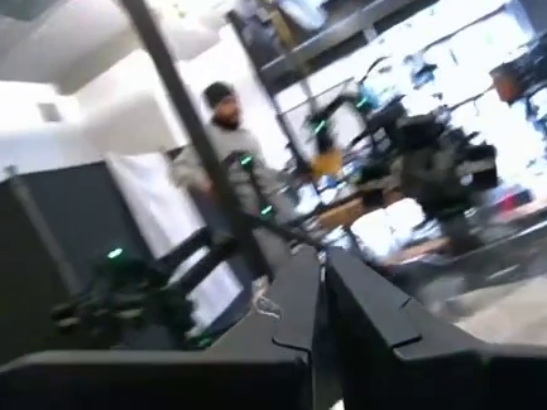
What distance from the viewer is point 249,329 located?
0.212 feet

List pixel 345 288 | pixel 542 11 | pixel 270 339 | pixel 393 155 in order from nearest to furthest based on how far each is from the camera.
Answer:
1. pixel 270 339
2. pixel 345 288
3. pixel 393 155
4. pixel 542 11

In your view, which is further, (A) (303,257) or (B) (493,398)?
(A) (303,257)

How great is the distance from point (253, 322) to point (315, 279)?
0.021 m

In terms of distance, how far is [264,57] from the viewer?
3252 millimetres

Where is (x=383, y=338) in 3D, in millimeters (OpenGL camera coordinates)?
(17, -21, -63)

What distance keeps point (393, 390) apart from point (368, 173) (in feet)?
1.512

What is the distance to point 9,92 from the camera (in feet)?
11.492

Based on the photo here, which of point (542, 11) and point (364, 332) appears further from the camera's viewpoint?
point (542, 11)

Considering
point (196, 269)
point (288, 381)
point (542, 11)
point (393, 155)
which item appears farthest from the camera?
point (542, 11)

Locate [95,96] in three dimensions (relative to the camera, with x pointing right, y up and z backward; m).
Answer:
(-1.618, 0.992, -3.805)

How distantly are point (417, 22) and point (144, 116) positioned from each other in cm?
238.5

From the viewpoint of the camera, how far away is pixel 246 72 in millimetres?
3323

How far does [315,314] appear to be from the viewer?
0.230 ft

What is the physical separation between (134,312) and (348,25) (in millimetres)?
3402

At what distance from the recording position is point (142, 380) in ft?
0.113

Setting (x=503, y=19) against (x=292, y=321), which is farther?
(x=503, y=19)

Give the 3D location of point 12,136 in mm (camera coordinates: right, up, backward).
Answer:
(-2086, 546, -3357)

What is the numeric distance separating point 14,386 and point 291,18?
355.1 cm

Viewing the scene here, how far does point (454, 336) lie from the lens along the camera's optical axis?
0.062 m

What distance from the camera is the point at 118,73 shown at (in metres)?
3.720

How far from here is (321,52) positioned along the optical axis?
3.339 m

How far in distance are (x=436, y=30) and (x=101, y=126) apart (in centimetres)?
295.6
